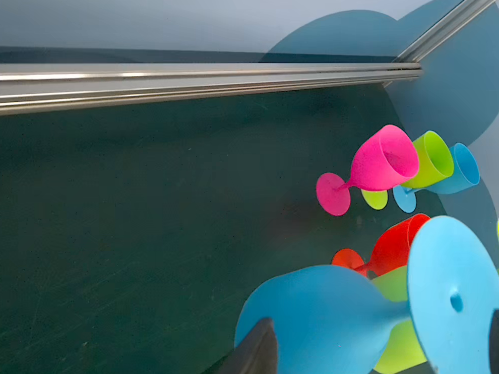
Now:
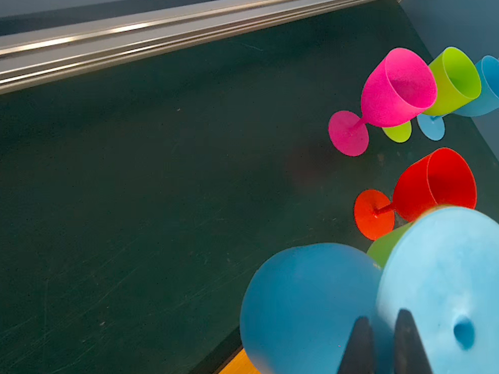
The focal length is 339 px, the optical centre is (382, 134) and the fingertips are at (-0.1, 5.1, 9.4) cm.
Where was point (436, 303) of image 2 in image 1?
[438, 282]
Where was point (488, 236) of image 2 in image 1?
[474, 241]
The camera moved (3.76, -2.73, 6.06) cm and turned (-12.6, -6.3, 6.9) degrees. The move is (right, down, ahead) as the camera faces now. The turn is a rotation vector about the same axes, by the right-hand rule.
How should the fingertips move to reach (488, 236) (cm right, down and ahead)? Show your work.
Match in image 1: (474, 241)
Lens distortion: small
Corrected for the turn = (474, 241) rotated by (12.6, 6.3, -6.9) degrees = (519, 152)
Disparity in y = 152 - 236 = -84 px
Pixels from centre = 152 - 134 = 18 px
Depth = (focal length * move down - pixels from centre * move ahead) / disparity = (339 * (-2.73) - 18 * 6.06) / (-84) = (-925.47 - 109.08) / (-84) = -1034.55 / (-84) = 12.3 cm
Right of the camera ~ 3.8 cm
Down from the camera ~ 3.4 cm
From the fingertips = (right, down, depth) - fingertips = (3.8, 3.4, 12.3) - (-0.1, 5.1, 9.4) = (3.9, -1.7, 2.9) cm
Between the fingers? no
